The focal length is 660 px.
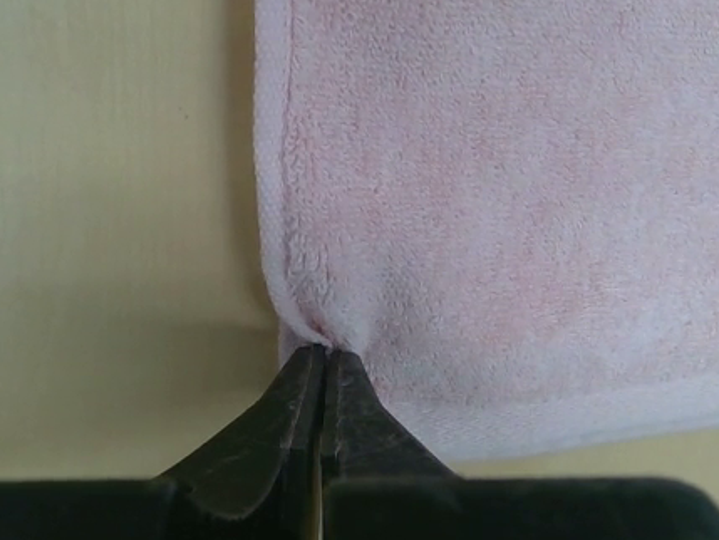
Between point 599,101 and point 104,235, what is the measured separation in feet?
0.363

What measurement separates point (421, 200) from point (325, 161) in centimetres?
2.3

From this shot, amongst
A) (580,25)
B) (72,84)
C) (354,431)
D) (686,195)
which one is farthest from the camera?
(686,195)

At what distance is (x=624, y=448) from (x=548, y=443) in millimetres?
27

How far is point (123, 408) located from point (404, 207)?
0.253ft

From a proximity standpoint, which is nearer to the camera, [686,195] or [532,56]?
[532,56]

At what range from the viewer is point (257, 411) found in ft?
0.339

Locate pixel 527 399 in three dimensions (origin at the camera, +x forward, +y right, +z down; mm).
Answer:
(172, 44, 34)

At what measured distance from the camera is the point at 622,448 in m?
0.189

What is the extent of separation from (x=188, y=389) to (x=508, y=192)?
86mm

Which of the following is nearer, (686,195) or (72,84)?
(72,84)

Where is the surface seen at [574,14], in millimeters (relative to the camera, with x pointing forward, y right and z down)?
(139, 45, -54)

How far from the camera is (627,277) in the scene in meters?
0.166

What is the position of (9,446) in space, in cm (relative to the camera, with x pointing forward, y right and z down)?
(14.0, -7.7, 3.9)

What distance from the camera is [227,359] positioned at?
0.485 ft

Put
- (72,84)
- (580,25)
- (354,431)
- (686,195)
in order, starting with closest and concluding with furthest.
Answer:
(354,431)
(72,84)
(580,25)
(686,195)

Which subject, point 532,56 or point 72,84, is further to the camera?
point 532,56

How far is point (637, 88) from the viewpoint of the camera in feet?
0.489

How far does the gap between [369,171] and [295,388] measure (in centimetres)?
5.0

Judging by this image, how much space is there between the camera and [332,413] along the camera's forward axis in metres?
0.102

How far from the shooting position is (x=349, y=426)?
0.096 m

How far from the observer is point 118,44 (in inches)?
4.69

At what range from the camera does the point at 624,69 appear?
0.147 meters
